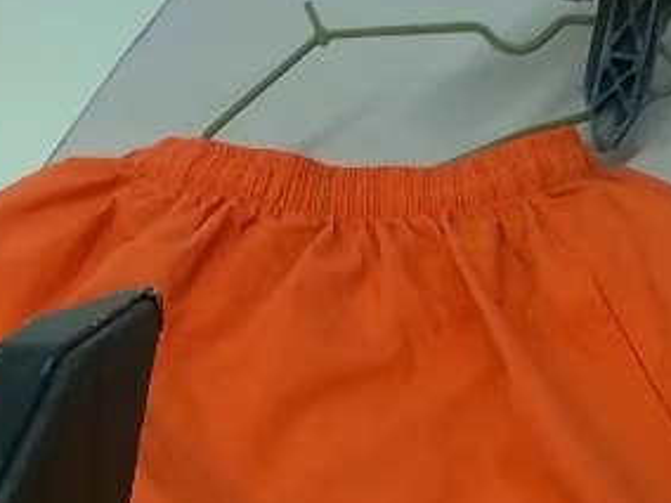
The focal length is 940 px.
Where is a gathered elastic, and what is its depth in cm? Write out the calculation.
Pixel: (268, 178)
Opposite edges: (167, 182), (599, 169)
Span in pixels = √((599 − 167)² + (182 − 169)²) = 432 px
True span ≈ 19.6 cm
Depth = focal length × true span / span in pixels = 940 × 19.6 / 432 = 42.6 cm
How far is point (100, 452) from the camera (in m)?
0.084
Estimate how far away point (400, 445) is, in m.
0.319
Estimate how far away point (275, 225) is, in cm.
40.9
